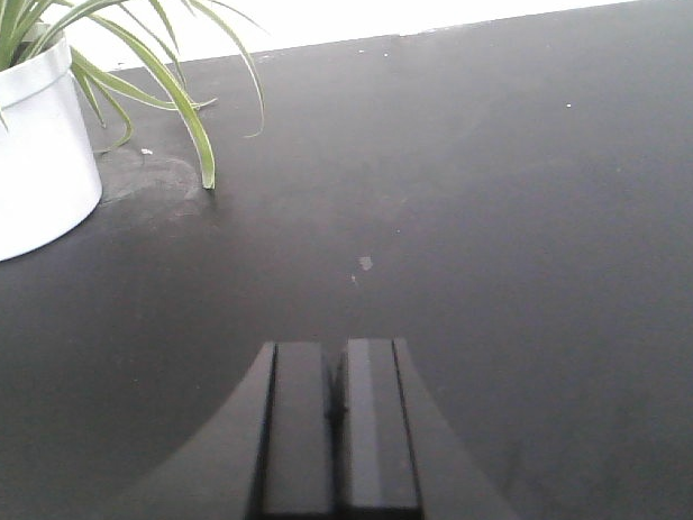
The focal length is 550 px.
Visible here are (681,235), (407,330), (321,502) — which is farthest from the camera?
(681,235)

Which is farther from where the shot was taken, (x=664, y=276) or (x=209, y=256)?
(x=209, y=256)

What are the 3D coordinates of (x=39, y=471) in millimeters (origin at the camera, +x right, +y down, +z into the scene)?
(-146, 101, 264)

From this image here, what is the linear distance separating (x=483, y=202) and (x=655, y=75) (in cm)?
27.1

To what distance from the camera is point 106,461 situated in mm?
264

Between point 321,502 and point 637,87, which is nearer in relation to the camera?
point 321,502

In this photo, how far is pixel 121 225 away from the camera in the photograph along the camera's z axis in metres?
0.426

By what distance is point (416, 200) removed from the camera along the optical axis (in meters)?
0.403

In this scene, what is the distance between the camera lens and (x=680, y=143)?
0.421 metres

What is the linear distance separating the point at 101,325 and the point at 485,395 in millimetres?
230

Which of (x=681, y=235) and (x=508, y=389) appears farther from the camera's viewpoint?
(x=681, y=235)

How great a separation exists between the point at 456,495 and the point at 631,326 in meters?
0.251

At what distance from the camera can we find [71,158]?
0.412 m

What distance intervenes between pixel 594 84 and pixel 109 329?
1.546 ft

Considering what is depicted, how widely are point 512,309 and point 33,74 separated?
1.104 ft

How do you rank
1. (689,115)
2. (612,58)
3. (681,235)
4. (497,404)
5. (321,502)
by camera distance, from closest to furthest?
(321,502) < (497,404) < (681,235) < (689,115) < (612,58)

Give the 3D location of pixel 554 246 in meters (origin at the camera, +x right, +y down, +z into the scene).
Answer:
(0.128, -0.008, 0.344)

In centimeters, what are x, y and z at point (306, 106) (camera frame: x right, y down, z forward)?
(-4.2, -16.2, 57.1)

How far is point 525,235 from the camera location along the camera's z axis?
356 millimetres

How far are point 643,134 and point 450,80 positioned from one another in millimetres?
208

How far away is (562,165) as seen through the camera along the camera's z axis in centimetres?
41.5

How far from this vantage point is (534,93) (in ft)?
1.716

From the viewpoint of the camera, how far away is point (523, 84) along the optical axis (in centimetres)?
54.3
